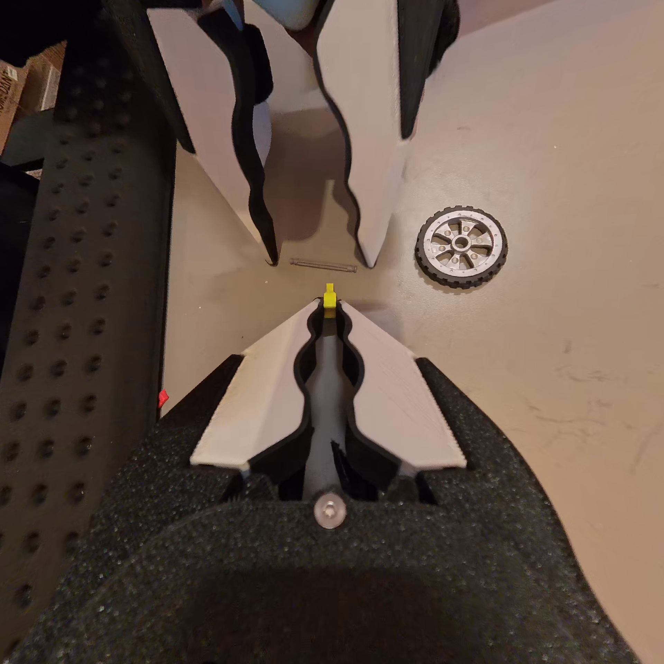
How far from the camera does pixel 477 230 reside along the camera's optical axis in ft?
0.503

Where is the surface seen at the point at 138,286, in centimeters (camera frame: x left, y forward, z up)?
(11.8, 16.9, 2.7)

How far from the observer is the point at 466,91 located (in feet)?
0.574

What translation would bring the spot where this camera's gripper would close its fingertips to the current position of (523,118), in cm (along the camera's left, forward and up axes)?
(-11.2, 1.1, 11.1)

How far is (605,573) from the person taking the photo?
11.1cm

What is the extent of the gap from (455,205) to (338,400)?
0.421ft

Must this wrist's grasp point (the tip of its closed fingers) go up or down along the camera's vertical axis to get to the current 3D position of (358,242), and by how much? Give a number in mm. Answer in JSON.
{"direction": "up", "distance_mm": 29}

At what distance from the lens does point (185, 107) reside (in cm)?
10.5

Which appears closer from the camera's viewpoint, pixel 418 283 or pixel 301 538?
pixel 301 538

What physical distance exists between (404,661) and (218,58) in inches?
5.97

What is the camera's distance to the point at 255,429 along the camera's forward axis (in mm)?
71

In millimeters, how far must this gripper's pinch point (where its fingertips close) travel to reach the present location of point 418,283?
48

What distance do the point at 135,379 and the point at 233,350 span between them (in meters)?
0.055

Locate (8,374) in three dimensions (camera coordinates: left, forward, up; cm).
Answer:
(19.2, 16.5, -2.5)

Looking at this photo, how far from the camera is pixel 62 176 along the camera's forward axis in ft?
0.647

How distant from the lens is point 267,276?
0.564 feet

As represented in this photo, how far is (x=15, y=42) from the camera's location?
0.214 metres

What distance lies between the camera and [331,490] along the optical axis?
137 mm

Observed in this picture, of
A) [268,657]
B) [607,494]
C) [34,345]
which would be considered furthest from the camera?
[34,345]

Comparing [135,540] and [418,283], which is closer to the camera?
[135,540]

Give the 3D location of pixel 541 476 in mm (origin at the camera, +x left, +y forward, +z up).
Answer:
(-92, 123, -63)

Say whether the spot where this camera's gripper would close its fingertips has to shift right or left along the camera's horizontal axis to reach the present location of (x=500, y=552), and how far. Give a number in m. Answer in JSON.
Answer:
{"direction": "right", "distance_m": 0.027}

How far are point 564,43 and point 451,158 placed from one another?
0.328 ft

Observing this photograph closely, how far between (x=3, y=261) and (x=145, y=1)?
0.222 meters

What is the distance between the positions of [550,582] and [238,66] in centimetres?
15.5

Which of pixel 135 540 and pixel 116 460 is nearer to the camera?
pixel 135 540

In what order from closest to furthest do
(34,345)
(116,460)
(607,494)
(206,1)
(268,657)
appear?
1. (268,657)
2. (206,1)
3. (607,494)
4. (116,460)
5. (34,345)
